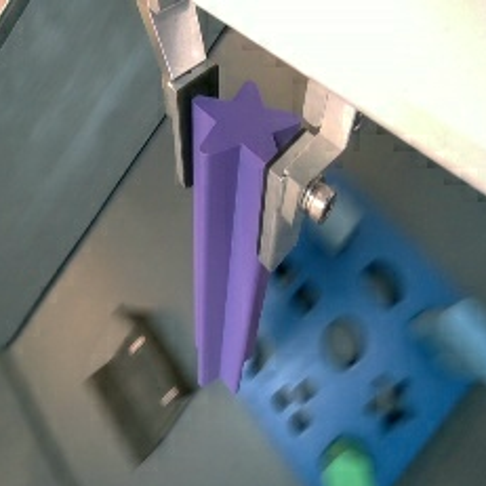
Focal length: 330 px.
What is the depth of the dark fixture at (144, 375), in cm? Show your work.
Real size ≈ 11.3 cm
Opposite edges: (103, 401), (173, 358)
Size in the image = √((173 − 103)² + (401 − 358)²) = 82 px
Distance from the camera = focal length × real size / size in the image = 330 × 11.3 / 82 = 45.5 cm
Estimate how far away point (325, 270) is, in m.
0.38
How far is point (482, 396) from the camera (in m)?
0.34
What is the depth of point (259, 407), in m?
0.39
